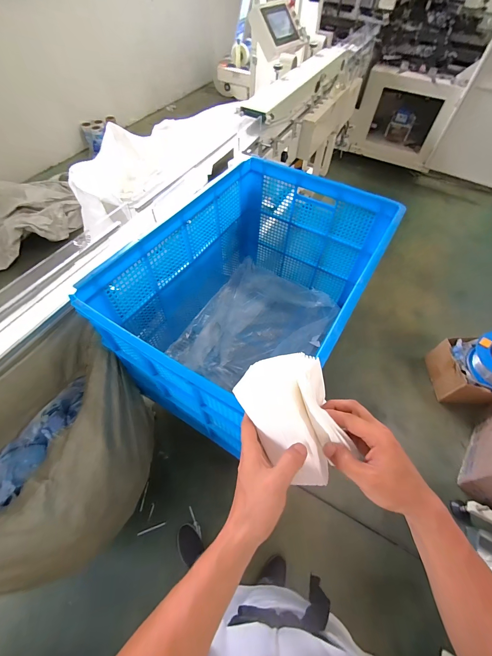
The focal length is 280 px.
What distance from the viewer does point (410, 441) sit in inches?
64.15

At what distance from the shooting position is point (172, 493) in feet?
4.733

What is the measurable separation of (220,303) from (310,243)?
46.5 centimetres

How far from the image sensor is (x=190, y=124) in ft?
7.419

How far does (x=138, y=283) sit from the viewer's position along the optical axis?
0.824 meters

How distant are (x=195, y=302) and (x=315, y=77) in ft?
6.367

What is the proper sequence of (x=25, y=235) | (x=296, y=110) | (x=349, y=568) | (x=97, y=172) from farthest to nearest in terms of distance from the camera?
(x=25, y=235), (x=296, y=110), (x=97, y=172), (x=349, y=568)

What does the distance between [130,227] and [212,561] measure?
0.991m

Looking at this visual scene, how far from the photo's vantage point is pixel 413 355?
6.215 feet

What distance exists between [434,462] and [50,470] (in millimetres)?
1858

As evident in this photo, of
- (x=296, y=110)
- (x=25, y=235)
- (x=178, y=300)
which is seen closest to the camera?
(x=178, y=300)

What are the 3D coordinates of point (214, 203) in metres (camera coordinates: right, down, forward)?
(-0.108, -0.427, 0.976)

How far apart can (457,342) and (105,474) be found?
2.013m

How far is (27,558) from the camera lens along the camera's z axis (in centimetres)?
75.1

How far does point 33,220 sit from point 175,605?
9.245 ft

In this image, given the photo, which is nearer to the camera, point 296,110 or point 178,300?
point 178,300

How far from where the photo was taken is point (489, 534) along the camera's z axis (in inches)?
54.20

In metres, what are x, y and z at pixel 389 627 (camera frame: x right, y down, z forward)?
(0.641, 1.338, 1.267)

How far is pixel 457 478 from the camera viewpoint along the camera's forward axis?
1.558 metres

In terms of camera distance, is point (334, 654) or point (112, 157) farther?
point (112, 157)

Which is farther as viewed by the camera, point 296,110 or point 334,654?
point 296,110

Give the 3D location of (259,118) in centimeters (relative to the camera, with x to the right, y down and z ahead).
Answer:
(6.8, -108.7, 147.5)

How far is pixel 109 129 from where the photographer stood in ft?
7.038
